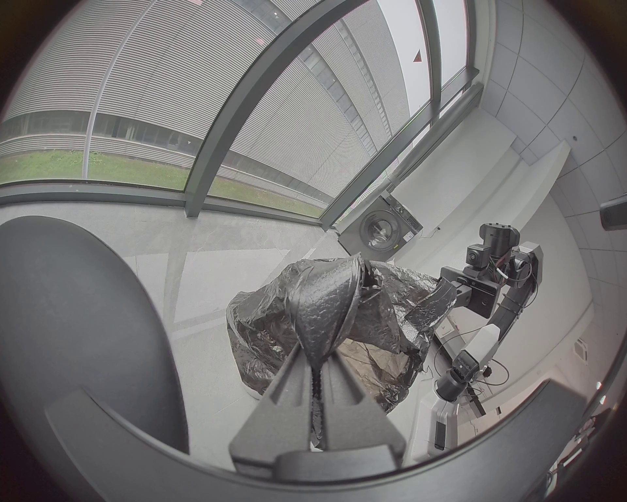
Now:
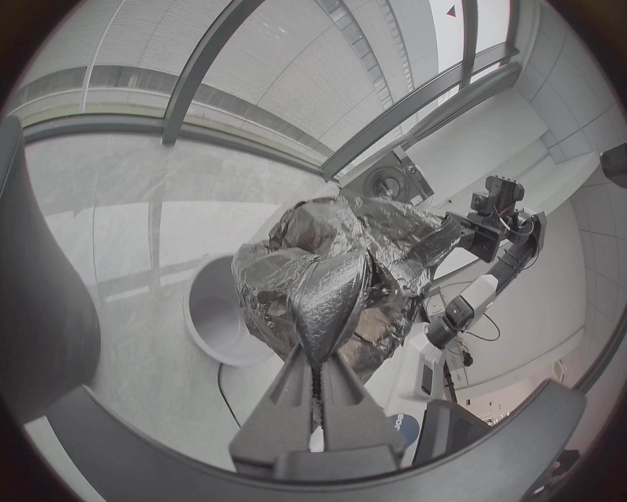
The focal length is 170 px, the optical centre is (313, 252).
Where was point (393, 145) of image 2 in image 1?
[380, 189]
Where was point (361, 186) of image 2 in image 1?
[357, 230]
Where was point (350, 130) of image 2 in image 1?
[338, 182]
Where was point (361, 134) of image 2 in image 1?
[349, 184]
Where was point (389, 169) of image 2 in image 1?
[379, 212]
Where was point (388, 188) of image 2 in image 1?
[381, 228]
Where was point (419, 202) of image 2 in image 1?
[410, 238]
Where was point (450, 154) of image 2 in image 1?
[434, 187]
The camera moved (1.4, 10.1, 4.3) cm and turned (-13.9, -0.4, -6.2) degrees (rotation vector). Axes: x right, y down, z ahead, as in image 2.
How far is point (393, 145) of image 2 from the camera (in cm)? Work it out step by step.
In image 1: (380, 189)
Lens distortion: too large to triangulate
Depth ≈ 149.0 cm
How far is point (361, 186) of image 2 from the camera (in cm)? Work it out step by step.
In image 1: (357, 230)
Lens distortion: small
With the camera's turn undone = (357, 230) rotated by (13.9, 0.4, 6.2) degrees = (366, 191)
Shift in x = 366 - 361 = 5 px, too small to triangulate
Depth ≈ 166.8 cm
